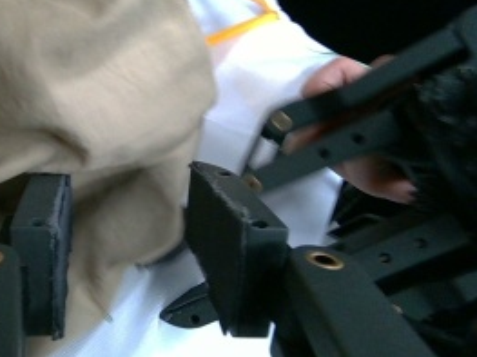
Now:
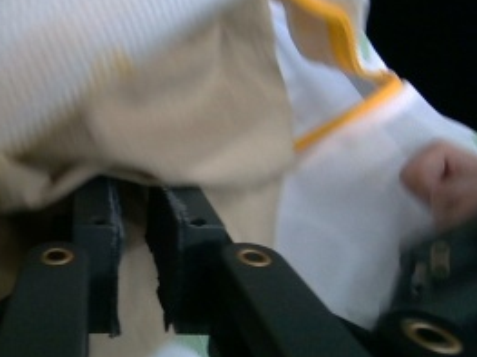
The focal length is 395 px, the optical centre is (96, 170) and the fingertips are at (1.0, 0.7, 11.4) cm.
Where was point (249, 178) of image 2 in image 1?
[180, 136]
